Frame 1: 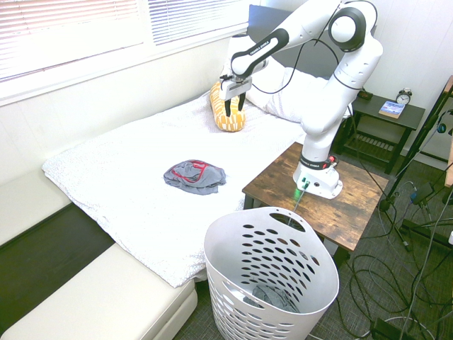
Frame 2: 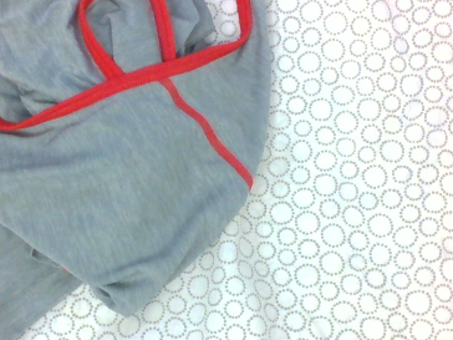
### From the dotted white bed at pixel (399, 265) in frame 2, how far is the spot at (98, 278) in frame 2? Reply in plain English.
Roughly 166 mm.

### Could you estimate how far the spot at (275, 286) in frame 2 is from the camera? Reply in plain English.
Its depth is about 423 mm.

